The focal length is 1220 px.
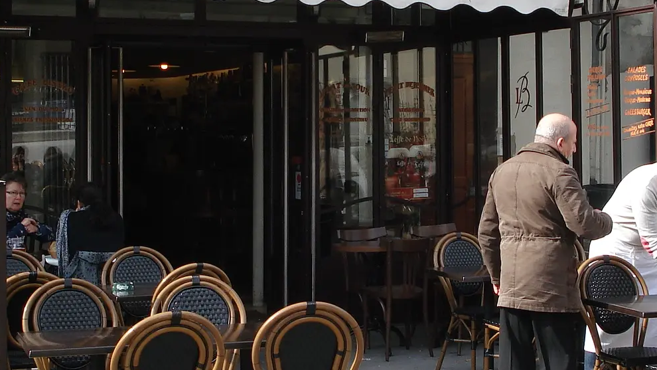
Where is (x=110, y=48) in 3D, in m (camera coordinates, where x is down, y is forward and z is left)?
(-1.09, 9.68, 1.73)

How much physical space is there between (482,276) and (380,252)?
1268mm

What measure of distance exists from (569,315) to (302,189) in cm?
414

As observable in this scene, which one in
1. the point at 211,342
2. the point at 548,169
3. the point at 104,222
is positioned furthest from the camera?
the point at 104,222

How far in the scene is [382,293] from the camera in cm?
944

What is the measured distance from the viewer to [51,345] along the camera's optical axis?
5.51 m

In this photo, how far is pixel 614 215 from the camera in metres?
7.29

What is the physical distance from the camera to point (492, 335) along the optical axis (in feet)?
26.3

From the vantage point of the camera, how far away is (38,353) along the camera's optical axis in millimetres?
5352

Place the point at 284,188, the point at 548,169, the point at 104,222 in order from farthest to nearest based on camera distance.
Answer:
1. the point at 284,188
2. the point at 104,222
3. the point at 548,169

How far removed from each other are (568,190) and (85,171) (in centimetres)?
463

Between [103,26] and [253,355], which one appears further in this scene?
[103,26]

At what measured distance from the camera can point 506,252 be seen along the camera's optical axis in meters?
6.64

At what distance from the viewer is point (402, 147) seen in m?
10.7

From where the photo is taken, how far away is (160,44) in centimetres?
986

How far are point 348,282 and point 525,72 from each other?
95.1 inches

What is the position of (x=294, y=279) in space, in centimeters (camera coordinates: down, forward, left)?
(81, 1041, 29)

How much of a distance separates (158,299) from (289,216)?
406 cm

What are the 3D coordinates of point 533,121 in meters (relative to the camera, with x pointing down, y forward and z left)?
(-0.56, 10.66, -1.80)

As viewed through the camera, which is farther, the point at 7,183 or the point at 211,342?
the point at 7,183

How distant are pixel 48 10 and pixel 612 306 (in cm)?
513

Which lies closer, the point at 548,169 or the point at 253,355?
the point at 253,355

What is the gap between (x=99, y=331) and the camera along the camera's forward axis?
237 inches
